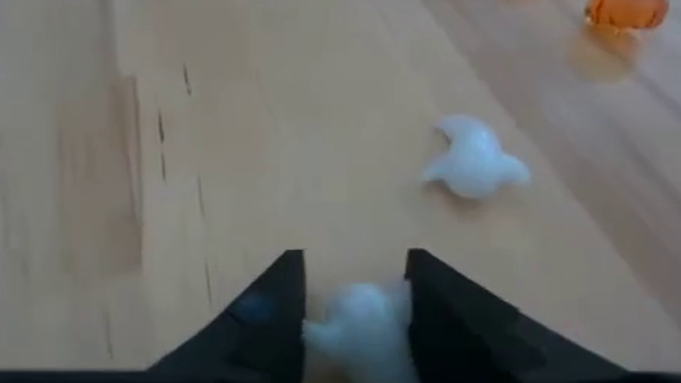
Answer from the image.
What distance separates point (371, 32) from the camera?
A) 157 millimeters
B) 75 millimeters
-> A
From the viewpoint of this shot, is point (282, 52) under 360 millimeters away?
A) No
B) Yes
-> B
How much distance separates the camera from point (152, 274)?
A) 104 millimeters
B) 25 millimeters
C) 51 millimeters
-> A
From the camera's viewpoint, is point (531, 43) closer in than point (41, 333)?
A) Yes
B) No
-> B
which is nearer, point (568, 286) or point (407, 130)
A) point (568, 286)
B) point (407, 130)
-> A
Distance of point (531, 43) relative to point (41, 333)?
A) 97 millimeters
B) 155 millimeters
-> B
